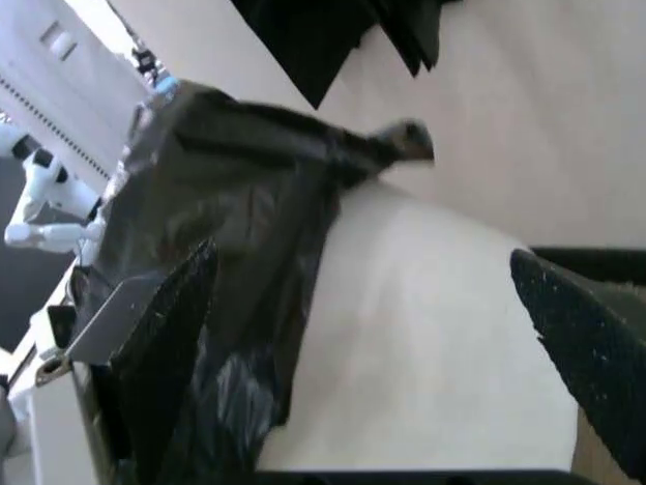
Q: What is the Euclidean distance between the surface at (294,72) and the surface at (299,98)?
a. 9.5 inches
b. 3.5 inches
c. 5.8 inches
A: c.
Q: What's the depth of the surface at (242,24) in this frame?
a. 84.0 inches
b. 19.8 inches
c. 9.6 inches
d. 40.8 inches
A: b.
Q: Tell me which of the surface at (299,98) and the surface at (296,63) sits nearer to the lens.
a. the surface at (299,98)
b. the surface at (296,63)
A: b.
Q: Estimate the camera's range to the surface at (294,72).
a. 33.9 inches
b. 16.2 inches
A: b.
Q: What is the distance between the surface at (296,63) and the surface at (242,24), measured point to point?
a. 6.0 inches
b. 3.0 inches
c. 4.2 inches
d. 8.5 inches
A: a.
